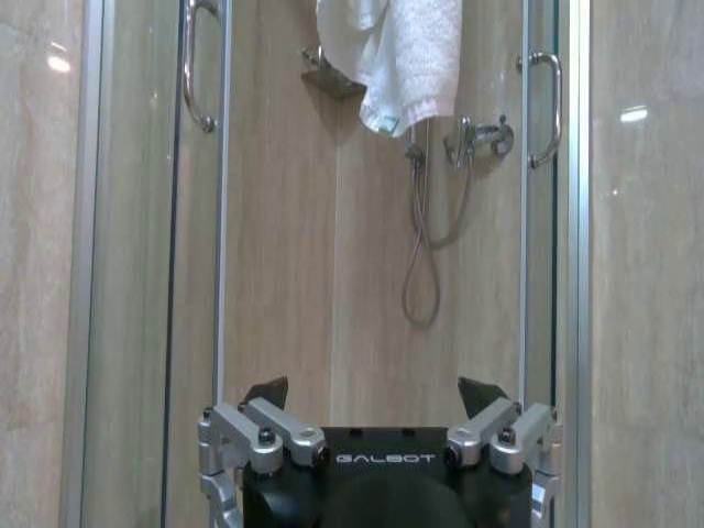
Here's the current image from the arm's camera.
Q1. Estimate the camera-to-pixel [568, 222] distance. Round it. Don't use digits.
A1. thirty-four inches

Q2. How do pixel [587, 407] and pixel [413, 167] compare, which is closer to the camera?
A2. pixel [587, 407]

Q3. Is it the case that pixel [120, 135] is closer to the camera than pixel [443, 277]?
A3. yes

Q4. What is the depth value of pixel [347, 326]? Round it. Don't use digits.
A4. fifty-two inches

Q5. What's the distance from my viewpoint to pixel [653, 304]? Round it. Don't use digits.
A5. thirty-one inches

